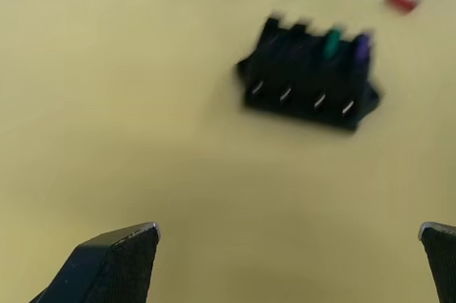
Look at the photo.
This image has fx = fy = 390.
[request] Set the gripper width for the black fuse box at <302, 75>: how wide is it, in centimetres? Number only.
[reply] 4.3
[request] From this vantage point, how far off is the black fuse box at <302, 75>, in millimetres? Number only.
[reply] 190
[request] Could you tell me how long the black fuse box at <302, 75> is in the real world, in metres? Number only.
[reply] 0.070
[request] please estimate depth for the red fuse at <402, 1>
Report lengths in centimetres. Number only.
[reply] 25.7
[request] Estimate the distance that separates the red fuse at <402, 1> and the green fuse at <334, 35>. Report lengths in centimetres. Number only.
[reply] 10.3
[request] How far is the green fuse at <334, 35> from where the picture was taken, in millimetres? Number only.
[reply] 192
